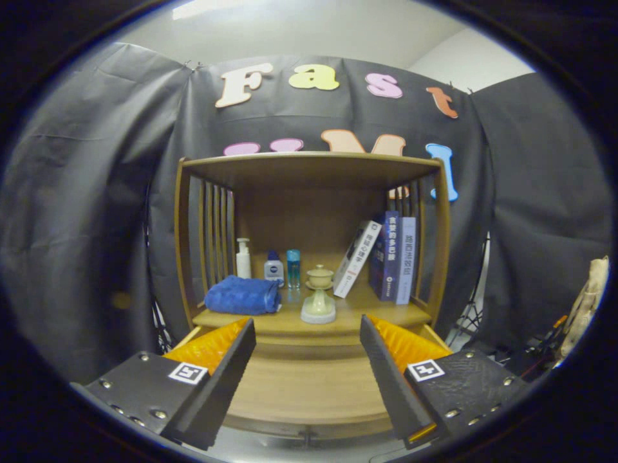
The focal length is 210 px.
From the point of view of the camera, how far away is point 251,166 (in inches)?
16.38

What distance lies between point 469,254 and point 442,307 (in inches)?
12.94

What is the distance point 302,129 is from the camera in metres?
0.742

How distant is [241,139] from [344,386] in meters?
0.963

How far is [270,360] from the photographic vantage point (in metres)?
0.403

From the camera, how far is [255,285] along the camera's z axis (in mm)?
501

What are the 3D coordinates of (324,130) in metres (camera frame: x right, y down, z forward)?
(0.061, -0.460, 0.742)

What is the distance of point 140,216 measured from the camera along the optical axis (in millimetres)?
637

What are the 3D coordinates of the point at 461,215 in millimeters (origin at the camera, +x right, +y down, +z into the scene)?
(676, -89, 758)

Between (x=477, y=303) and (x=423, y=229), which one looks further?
(x=477, y=303)

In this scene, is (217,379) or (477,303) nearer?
(217,379)

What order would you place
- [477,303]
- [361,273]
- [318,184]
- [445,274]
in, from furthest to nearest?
[477,303] → [361,273] → [318,184] → [445,274]

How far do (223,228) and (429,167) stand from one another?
590 millimetres

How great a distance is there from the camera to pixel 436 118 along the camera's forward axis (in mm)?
732

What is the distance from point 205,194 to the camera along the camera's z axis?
1.536 ft

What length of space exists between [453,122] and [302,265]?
42.67 inches

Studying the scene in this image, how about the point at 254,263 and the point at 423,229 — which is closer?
the point at 423,229

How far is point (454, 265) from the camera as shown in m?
0.785

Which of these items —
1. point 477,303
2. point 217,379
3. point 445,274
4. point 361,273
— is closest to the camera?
point 217,379

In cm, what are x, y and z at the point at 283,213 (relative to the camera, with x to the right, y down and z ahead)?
(-8.7, -7.3, 72.0)

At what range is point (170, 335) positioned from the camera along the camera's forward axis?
714mm

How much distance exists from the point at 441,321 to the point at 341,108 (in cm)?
127.0

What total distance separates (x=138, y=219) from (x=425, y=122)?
1312 millimetres
